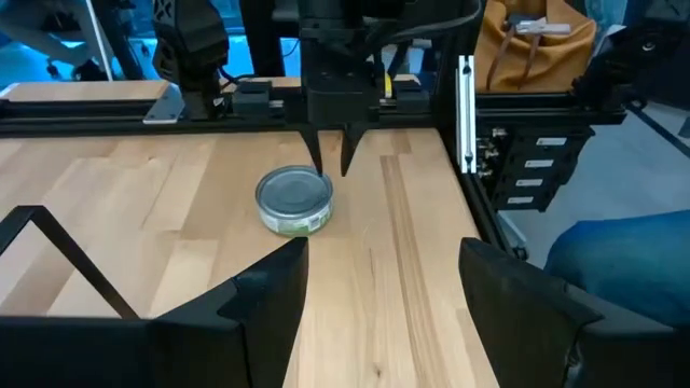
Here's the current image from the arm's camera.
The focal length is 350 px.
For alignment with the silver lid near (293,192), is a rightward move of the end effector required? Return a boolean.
False
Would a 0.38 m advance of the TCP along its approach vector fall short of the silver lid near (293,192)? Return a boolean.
False
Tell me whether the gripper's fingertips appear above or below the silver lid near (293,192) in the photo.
Below
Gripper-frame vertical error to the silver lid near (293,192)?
Down: 0.071 m
